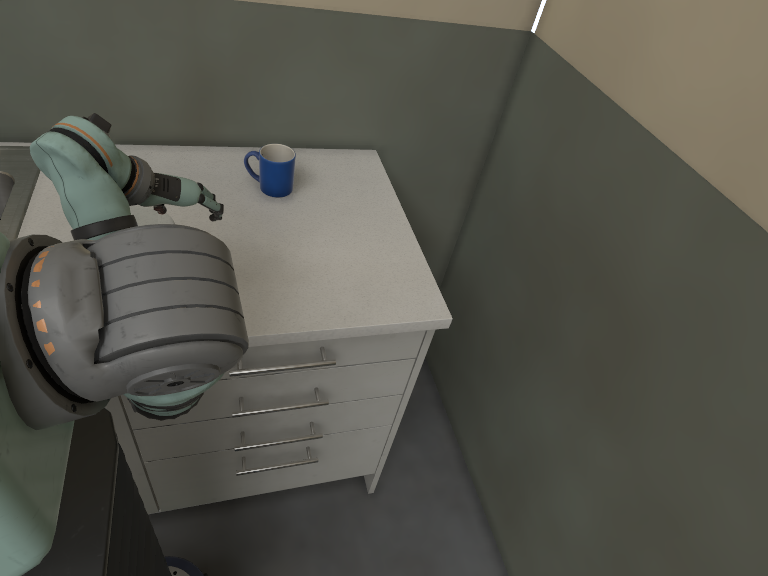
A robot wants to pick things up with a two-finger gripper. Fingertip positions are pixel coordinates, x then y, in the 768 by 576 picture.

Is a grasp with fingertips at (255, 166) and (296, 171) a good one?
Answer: Yes

